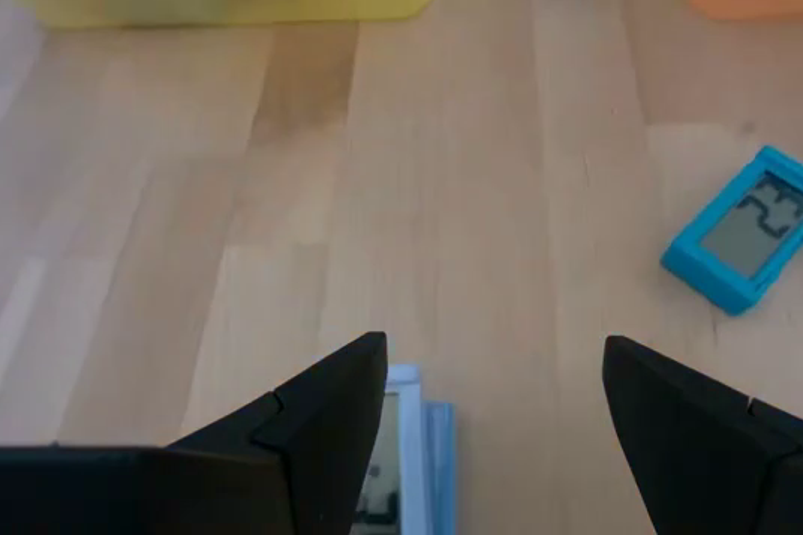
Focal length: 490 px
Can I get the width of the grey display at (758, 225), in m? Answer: 0.021 m
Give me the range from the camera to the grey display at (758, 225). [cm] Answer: 18.0 cm
